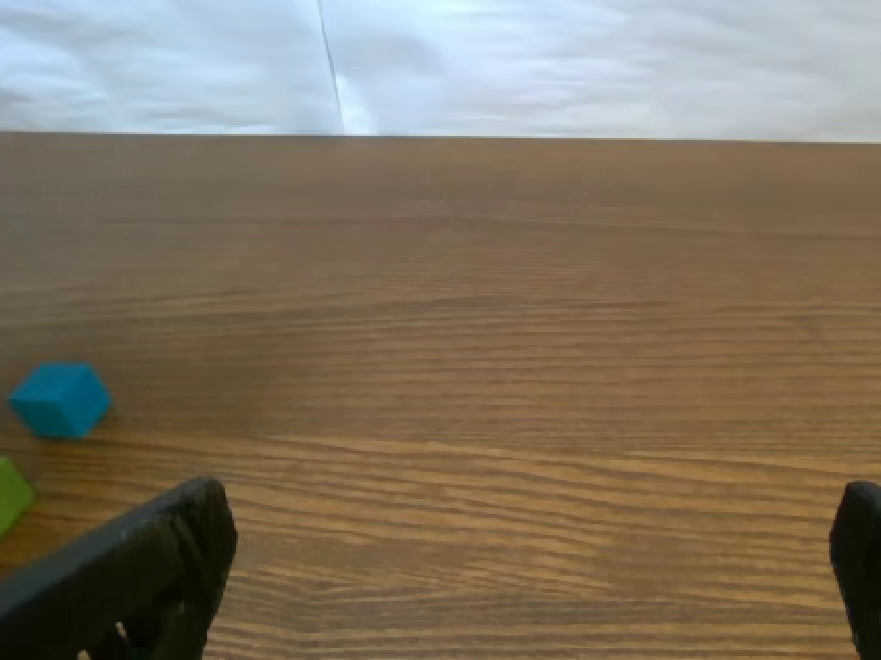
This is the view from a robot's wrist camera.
How wide does the blue cube measure, in m? 0.041 m
For this image, determine the depth of the table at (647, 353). Measure in m. 0.357 m
How much distance separates the camera from the blue cube, in m? 0.300 m
